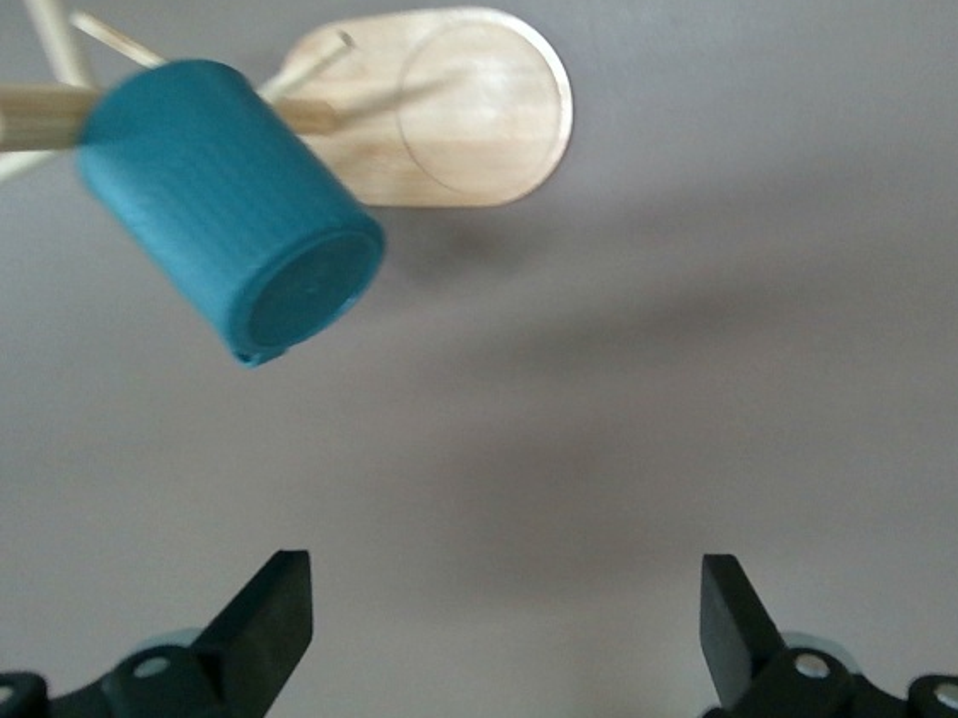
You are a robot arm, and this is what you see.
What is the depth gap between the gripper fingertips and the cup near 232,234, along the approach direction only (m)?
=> 0.092 meters.
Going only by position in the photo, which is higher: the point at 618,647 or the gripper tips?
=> The gripper tips.
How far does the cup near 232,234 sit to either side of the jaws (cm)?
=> 11.0 centimeters left.
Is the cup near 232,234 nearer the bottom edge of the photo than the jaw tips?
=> No.
